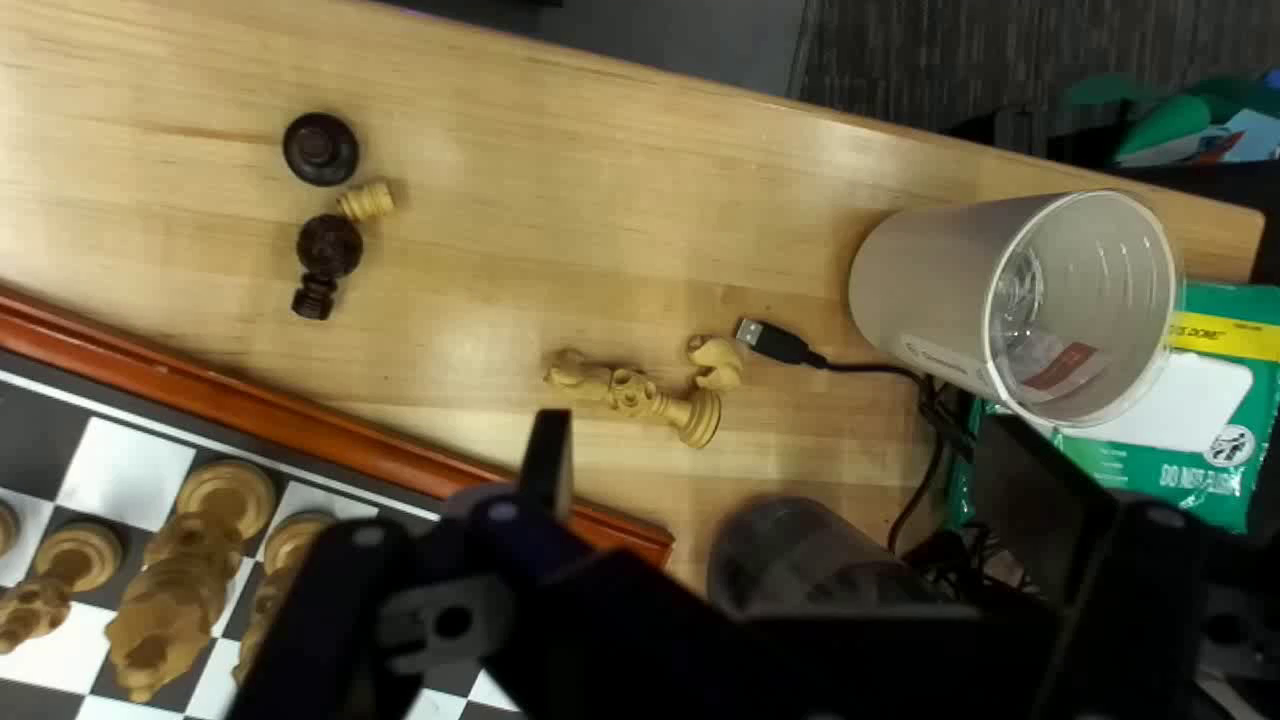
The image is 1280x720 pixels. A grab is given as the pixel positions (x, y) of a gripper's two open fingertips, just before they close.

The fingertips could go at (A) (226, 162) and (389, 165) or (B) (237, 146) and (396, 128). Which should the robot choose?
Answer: B

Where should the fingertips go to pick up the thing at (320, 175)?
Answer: [[231, 154], [408, 146]]

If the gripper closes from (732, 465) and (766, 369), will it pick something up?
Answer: No

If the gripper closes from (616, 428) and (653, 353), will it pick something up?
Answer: Yes

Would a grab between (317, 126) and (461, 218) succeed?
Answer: No

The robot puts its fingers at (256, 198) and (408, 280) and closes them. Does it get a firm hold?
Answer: Yes

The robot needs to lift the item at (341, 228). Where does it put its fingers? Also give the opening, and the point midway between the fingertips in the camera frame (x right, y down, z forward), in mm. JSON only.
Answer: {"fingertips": [[282, 212], [385, 270]], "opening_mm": 48, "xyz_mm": [-134, -52, 321]}

